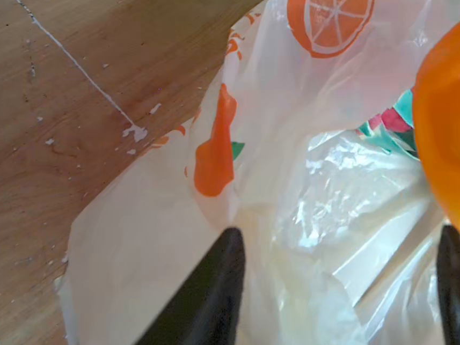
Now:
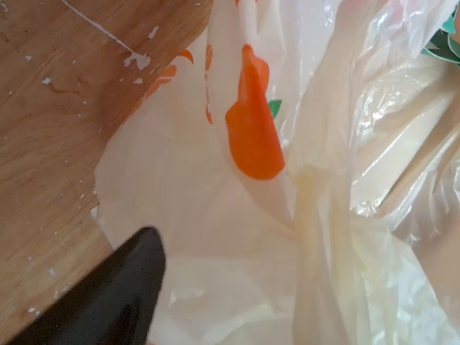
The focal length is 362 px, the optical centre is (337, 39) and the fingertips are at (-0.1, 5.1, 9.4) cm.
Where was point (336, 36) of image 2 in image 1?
[300, 102]
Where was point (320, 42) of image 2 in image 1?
[286, 102]
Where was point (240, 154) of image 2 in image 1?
[200, 179]
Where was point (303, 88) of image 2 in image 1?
[265, 136]
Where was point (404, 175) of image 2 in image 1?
[377, 281]
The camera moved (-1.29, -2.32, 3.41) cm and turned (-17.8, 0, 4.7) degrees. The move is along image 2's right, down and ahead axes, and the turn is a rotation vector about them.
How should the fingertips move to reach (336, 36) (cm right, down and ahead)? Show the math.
In image 1: (300, 102)
Lens distortion: small, but non-square pixels can throw off triangulation
Depth ≈ 15.0 cm
Right of the camera = (x - centre x) * depth / focal length = (336 - 337) * 15.0 / 362 = 0.0 cm
Down from the camera = (y - centre y) * depth / focal length = (36 - 39) * 15.0 / 362 = -0.1 cm
Offset = (right, down, depth) - fingertips = (0.0, -0.1, 15.0) - (-0.1, 5.1, 9.4) = (0.1, -5.2, 5.6) cm
If I closed now, would that point be between the fingertips? no
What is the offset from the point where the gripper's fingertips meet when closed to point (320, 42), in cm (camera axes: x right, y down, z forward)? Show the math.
In image 1: (286, 102)
Lens distortion: small, but non-square pixels can throw off triangulation
Depth ≈ 14.8 cm
Right of the camera = (x - centre x) * depth / focal length = (320 - 337) * 14.8 / 362 = -0.7 cm
Down from the camera = (y - centre y) * depth / focal length = (42 - 39) * 14.8 / 362 = 0.1 cm
Offset = (right, down, depth) - fingertips = (-0.7, 0.1, 14.8) - (-0.1, 5.1, 9.4) = (-0.6, -5.0, 5.4) cm
If I closed now, would that point be between the fingertips? no
